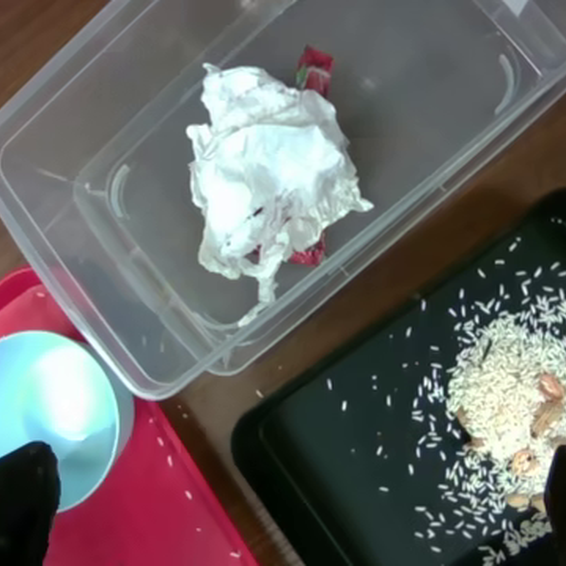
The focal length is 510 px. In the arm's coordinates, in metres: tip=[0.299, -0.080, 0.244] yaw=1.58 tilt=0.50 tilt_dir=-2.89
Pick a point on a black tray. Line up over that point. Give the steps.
Black tray: at (323, 456)
Going straight down, the gripper lands at: (353, 352)
Offset right in the picture ≈ -0.022 m
Offset up in the picture ≈ -0.071 m
Picture right, in the arm's axes = (cos(yaw), sin(yaw)) = (cos(1.58), sin(1.58)) = (-0.009, 1.000)
Picture up, in the arm's axes = (-sin(yaw), cos(yaw)) = (-1.000, -0.009)
Move = offset right × picture right + offset up × picture up = -0.022 × (-0.009, 1.000) + (-0.071) × (-1.000, -0.009) = (0.071, -0.021) m
Target = tip + move = (0.299, -0.080) + (0.071, -0.021) = (0.370, -0.101) m
Distance to move = √(0.071² + (-0.021)²) = 0.074 m
Lined up before moving (within 0.02 m)? 0.074 ≥ 0.02, so no
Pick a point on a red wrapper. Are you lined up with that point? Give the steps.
Red wrapper: at (315, 66)
Going straight down, the gripper lands at: (353, 352)
Offset right in the picture ≈ -0.022 m
Offset up in the picture ≈ 0.182 m
Picture right, in the arm's axes = (cos(yaw), sin(yaw)) = (cos(1.58), sin(1.58)) = (-0.009, 1.000)
Picture up, in the arm's axes = (-sin(yaw), cos(yaw)) = (-1.000, -0.009)
Move = offset right × picture right + offset up × picture up = -0.022 × (-0.009, 1.000) + 0.182 × (-1.000, -0.009) = (-0.182, -0.024) m
Target = tip + move = (0.299, -0.080) + (-0.182, -0.024) = (0.117, -0.104) m
Distance to move = √((-0.182)² + (-0.024)²) = 0.184 m
Lined up (within 0.02 m)? 0.184 ≥ 0.02, so no
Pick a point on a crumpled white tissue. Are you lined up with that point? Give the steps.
Crumpled white tissue: at (268, 173)
Going straight down, the gripper lands at: (353, 352)
Offset right in the picture ≈ -0.050 m
Offset up in the picture ≈ 0.112 m
Picture right, in the arm's axes = (cos(yaw), sin(yaw)) = (cos(1.58), sin(1.58)) = (-0.009, 1.000)
Picture up, in the arm's axes = (-sin(yaw), cos(yaw)) = (-1.000, -0.009)
Move = offset right × picture right + offset up × picture up = -0.050 × (-0.009, 1.000) + 0.112 × (-1.000, -0.009) = (-0.112, -0.051) m
Target = tip + move = (0.299, -0.080) + (-0.112, -0.051) = (0.187, -0.131) m
Distance to move = √((-0.112)² + (-0.051)²) = 0.123 m
Lined up (within 0.02 m)? 0.123 ≥ 0.02, so no
